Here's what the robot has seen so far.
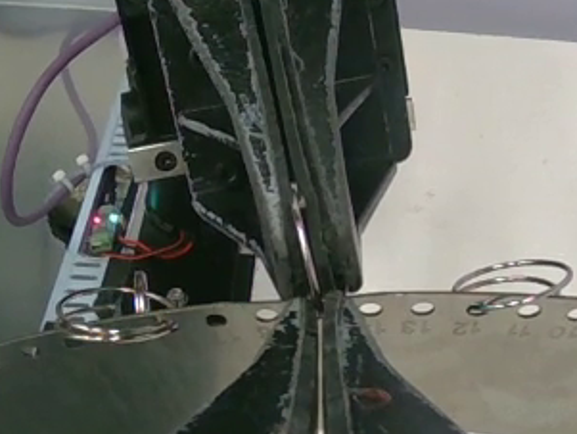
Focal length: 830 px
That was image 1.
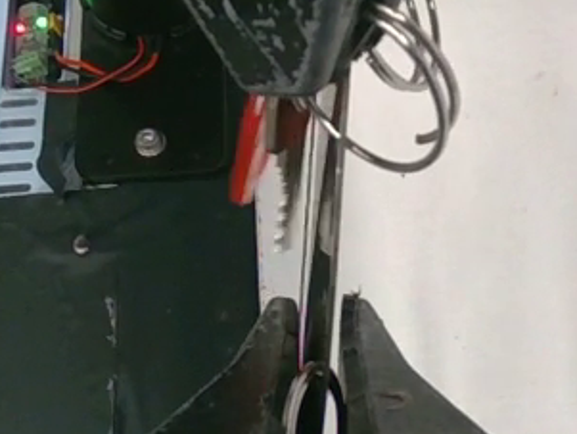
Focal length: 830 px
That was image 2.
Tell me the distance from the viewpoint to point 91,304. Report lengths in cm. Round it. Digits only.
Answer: 36
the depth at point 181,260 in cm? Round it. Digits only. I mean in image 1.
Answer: 56
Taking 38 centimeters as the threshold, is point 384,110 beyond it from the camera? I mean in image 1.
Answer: no
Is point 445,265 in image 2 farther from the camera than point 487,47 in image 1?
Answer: no
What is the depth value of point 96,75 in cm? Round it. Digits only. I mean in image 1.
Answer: 71
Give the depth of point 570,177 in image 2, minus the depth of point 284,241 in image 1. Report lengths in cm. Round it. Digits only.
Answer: 21
